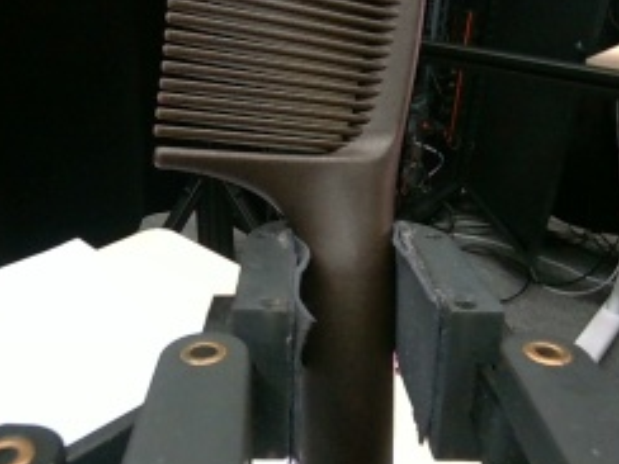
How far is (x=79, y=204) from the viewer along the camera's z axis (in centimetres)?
85.0

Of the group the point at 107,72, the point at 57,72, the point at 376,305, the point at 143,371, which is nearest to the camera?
the point at 376,305

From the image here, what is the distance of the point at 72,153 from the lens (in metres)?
0.819

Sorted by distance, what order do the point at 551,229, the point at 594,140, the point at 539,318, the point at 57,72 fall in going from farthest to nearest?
the point at 551,229 > the point at 594,140 > the point at 539,318 > the point at 57,72

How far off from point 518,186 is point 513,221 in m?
0.113

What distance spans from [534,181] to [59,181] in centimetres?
121.8

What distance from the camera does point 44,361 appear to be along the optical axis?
38.6 cm

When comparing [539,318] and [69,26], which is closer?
[69,26]

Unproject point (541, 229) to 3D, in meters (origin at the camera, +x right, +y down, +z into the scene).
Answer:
(0.636, -0.007, 1.523)

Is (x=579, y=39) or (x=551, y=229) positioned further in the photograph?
(x=551, y=229)

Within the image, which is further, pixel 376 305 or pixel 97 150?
pixel 97 150

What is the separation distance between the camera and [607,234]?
1728mm

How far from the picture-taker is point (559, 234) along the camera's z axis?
186.4 centimetres

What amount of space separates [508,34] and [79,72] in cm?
129.3

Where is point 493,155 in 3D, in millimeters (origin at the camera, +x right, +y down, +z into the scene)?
(581, -241, 1756)

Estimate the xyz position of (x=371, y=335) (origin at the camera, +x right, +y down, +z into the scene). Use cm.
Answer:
(1.0, 1.7, 9.2)

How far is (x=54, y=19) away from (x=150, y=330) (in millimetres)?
548

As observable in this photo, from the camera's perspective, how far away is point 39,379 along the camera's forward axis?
1.213ft

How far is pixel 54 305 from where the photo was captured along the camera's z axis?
1.454 ft

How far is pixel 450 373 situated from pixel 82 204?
2.848 ft

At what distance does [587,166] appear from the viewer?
169.6 cm

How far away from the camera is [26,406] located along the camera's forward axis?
34.9cm

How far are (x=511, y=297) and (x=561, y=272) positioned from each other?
0.249 m
